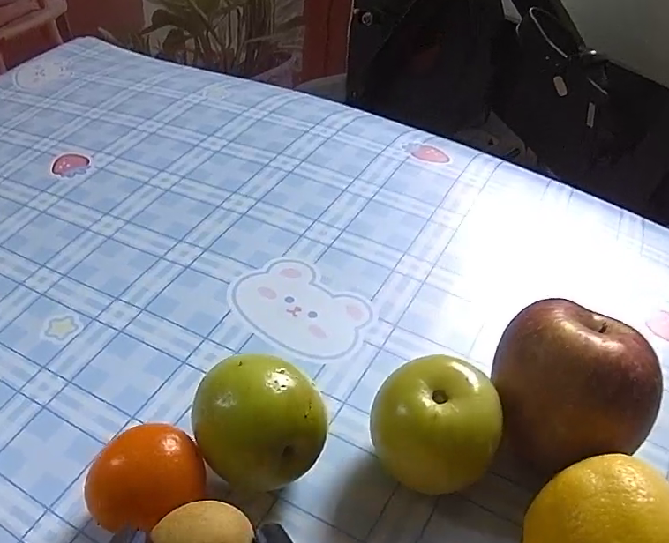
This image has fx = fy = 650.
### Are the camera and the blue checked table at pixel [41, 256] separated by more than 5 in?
Yes.

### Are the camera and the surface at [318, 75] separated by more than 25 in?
Yes.

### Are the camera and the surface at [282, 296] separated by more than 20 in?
No.

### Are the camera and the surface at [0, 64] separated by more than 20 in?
Yes.

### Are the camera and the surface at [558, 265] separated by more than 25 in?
No.

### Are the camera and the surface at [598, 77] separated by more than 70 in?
No.

